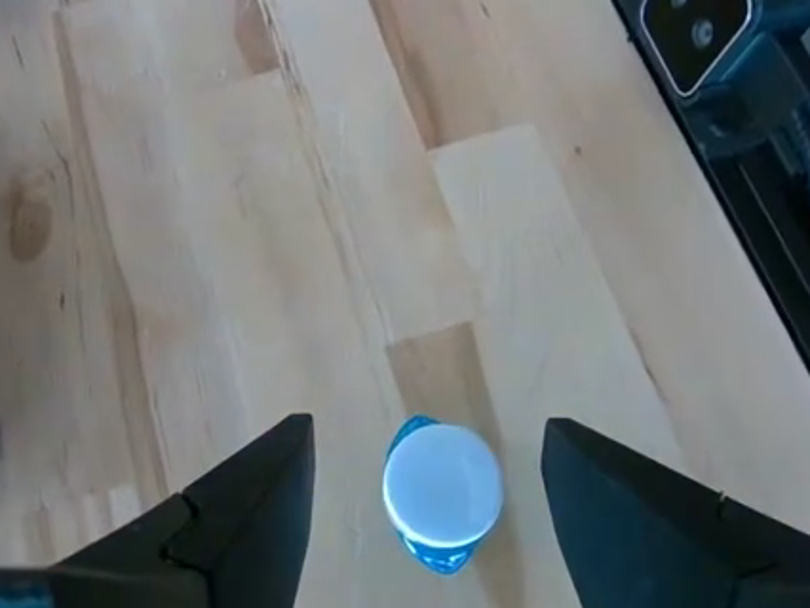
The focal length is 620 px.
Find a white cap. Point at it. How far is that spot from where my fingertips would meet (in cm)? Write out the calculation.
Where the fingertips would meet: pixel (428, 454), depth ≈ 11.0 cm
White cap: pixel (445, 489), depth ≈ 11.3 cm
Forward = object depth - fingertip depth = 11.3 - 11.0 = 0.3 cm
Right of the fingertips ≈ 0.4 cm
Down from the fingertips ≈ 0.7 cm
Straight-line distance = √(forward² + right² + down²) = √(0.3² + 0.4² + 0.7²) = 0.9 cm
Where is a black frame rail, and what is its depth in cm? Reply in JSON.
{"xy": [780, 211], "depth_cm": 22.0}
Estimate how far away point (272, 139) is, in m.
0.243
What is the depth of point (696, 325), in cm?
21.3
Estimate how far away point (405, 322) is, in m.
0.219
